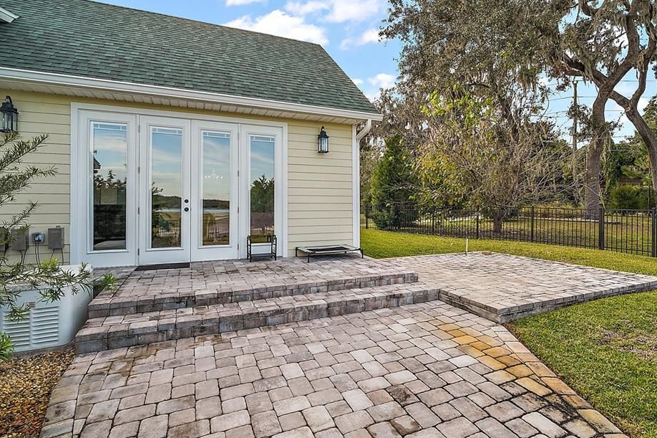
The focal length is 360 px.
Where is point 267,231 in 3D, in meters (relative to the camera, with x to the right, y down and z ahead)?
(-1.05, 0.21, 6.24)

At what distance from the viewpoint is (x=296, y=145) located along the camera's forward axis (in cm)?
637

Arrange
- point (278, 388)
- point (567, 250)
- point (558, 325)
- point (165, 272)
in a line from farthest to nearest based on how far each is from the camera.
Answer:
point (567, 250), point (165, 272), point (558, 325), point (278, 388)

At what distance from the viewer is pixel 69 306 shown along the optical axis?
3.40 m

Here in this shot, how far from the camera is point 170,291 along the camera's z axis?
4.05 m

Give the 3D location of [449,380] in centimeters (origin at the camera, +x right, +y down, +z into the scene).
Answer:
(89, 117, 256)

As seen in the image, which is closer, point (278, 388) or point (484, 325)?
point (278, 388)

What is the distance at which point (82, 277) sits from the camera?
8.45 ft

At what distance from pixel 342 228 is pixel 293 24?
7.95m

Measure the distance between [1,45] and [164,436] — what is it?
5.82 metres

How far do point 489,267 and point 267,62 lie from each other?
223 inches

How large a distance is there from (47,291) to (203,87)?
3743mm

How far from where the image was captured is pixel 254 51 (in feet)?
24.0

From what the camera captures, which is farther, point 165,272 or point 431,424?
point 165,272

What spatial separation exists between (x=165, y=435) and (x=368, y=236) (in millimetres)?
9983

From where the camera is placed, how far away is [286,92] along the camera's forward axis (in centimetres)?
621

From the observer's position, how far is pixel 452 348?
10.2 ft

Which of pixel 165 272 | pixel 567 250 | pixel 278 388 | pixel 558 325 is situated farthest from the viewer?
pixel 567 250

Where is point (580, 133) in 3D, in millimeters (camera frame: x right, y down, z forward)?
(8051, -2714, 11087)

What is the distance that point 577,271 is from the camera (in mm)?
5784

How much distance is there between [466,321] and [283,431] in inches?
97.5

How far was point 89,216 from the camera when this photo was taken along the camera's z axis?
5.26 m

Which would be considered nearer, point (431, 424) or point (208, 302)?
point (431, 424)
